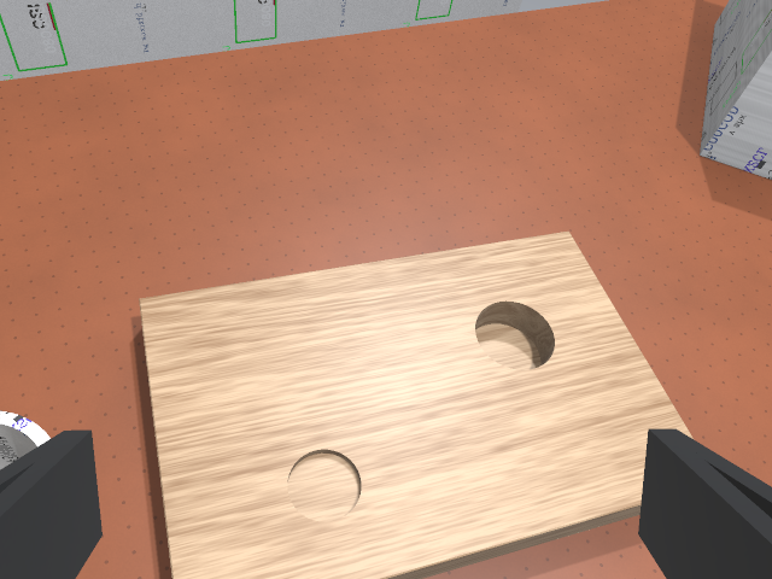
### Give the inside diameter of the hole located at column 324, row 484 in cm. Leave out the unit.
2.7

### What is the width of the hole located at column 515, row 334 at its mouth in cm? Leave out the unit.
3.6

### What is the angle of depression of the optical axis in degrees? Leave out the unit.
53

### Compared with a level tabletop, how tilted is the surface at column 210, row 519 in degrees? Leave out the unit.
0

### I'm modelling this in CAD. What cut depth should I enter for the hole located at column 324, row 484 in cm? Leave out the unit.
0.4

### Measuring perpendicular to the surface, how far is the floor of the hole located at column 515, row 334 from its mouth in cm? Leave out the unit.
1.9

